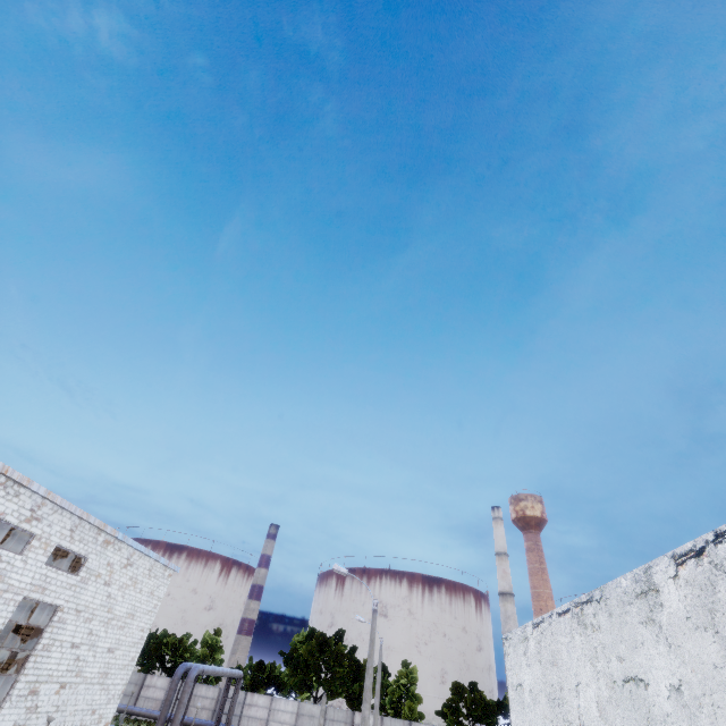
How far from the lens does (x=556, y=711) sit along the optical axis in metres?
9.82

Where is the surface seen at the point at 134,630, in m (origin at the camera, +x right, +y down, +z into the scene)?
(-16.88, 19.73, 26.81)

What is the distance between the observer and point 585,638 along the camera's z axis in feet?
28.0

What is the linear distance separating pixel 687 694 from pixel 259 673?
166 feet

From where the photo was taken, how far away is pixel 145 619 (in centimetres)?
2798

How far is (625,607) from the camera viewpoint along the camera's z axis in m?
7.14

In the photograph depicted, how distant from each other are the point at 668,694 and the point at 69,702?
3133 cm

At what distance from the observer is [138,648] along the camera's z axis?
27.4 m

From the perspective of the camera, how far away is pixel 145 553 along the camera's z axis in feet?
89.0

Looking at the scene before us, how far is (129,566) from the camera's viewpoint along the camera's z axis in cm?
2598

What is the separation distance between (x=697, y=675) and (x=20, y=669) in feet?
94.5

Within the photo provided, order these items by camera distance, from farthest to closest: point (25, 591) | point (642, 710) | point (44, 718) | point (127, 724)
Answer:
point (127, 724)
point (44, 718)
point (25, 591)
point (642, 710)

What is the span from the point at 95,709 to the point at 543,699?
95.7ft

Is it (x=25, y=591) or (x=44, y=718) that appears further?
(x=44, y=718)

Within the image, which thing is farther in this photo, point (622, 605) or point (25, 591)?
point (25, 591)

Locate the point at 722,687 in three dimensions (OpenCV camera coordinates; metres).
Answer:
(4.91, 4.45, 4.97)

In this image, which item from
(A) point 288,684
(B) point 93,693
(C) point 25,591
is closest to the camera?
(C) point 25,591

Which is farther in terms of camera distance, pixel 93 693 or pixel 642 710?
pixel 93 693

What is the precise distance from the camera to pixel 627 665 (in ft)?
22.9

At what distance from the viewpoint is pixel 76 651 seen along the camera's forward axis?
22000 millimetres

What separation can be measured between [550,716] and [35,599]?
2459 cm

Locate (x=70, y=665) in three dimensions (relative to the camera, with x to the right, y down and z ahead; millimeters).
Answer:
(-17439, 18049, 21672)

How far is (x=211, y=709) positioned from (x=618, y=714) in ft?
155
